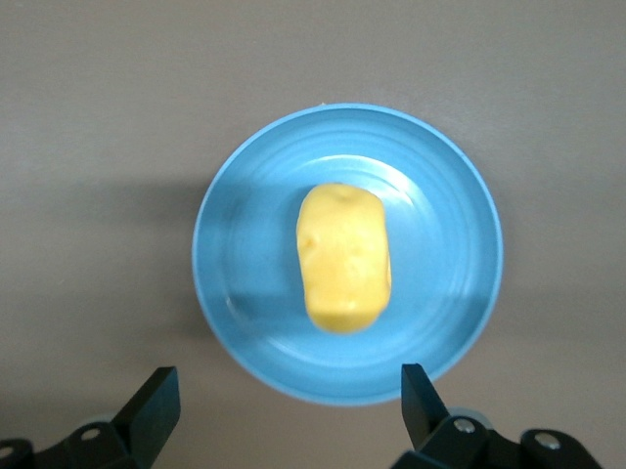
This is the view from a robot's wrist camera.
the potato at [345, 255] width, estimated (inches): 2.0
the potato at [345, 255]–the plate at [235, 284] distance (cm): 8.8
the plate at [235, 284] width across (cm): 19.6
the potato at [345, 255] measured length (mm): 89
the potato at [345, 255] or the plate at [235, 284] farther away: plate
